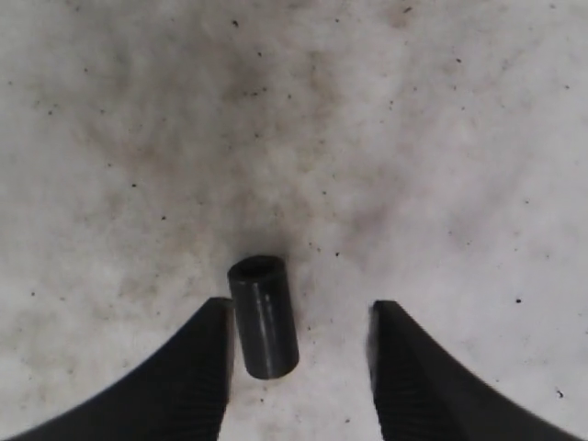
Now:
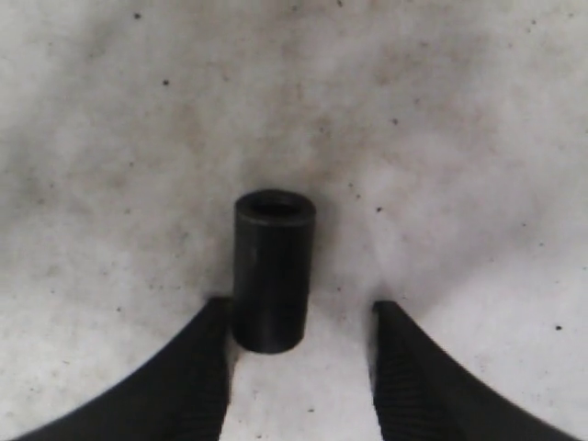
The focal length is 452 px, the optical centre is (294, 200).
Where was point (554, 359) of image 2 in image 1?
[528, 327]
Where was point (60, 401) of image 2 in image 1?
out of view
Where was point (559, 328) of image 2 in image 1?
[519, 301]
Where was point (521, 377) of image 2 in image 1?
[507, 347]
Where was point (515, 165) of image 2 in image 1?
[425, 196]
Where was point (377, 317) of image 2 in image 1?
on the gripper
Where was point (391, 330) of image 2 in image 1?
on the gripper
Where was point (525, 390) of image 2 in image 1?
[516, 357]
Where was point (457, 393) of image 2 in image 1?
on the gripper
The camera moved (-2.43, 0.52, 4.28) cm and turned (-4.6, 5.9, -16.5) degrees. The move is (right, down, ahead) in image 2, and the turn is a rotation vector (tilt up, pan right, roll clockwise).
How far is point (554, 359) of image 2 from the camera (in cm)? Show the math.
Match in image 1: (528, 327)
Lens distortion: small
Without the rotation = (528, 327) rotated by (4.6, -5.9, 16.5) degrees = (431, 335)
Parallax in x = 431 − 554 = -123 px
Pixels from centre = 431 − 294 = 137 px
Depth = (focal length × move right − pixels from centre × move ahead) / parallax = (452 × (-2.43) − 137 × 4.28) / (-123) = (-1098.36 − 586.36) / (-123) = -1684.72 / (-123) = 13.7 cm
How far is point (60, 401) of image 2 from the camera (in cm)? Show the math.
Match in image 1: out of view, so can't triangulate
Depth ≈ 12.5 cm
